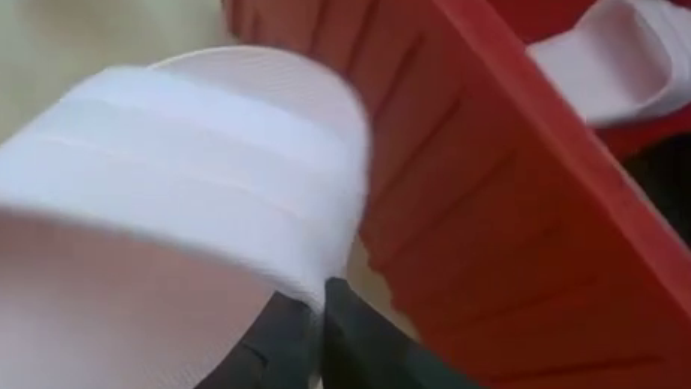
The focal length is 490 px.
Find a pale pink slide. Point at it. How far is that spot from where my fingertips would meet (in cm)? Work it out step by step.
Where the fingertips would meet: at (321, 306), depth ≈ 10.9 cm
Pale pink slide: at (628, 66), depth ≈ 39.8 cm
Forward = object depth - fingertip depth = 39.8 - 10.9 = 28.9 cm
Right of the fingertips ≈ 28.2 cm
Down from the fingertips ≈ -14.8 cm
Straight-line distance = √(forward² + right² + down²) = √(28.9² + 28.2² + (-14.8)²) = 43.0 cm
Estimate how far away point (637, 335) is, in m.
0.153
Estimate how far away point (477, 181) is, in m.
0.196
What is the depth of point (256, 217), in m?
0.112
